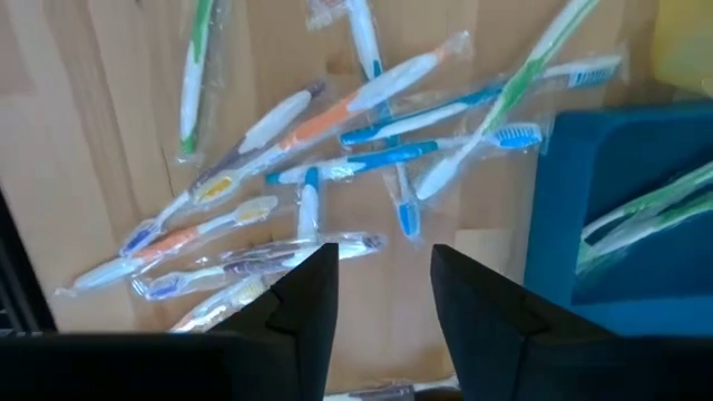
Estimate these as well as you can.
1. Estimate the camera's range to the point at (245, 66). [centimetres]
Looks like 22.8 cm.
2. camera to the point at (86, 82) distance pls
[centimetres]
Roughly 22.9 cm from the viewpoint.
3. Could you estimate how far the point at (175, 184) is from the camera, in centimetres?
The depth is 25.5 cm.
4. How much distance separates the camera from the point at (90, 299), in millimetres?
It's roughly 287 mm from the lens.
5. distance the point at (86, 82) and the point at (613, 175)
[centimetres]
Roughly 36.6 cm in a straight line.
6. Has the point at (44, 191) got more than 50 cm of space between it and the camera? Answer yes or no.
No
